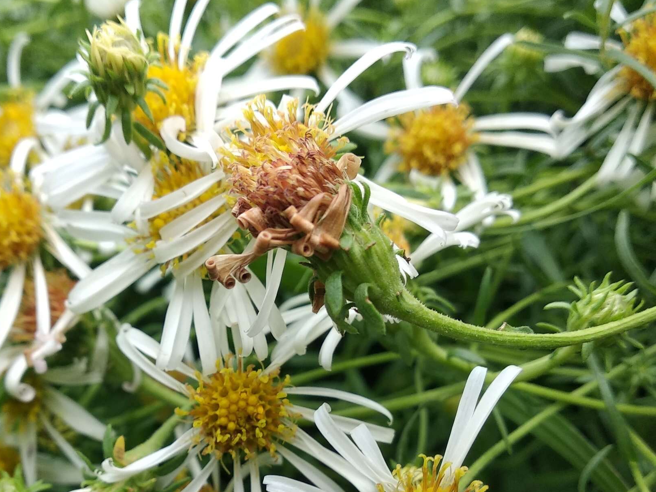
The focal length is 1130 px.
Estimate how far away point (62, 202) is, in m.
0.106
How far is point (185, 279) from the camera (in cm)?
10.0
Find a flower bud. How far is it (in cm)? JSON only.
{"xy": [116, 61], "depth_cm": 9.6}
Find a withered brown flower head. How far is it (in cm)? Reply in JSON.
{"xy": [284, 185], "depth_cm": 8.7}
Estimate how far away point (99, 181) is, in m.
0.106
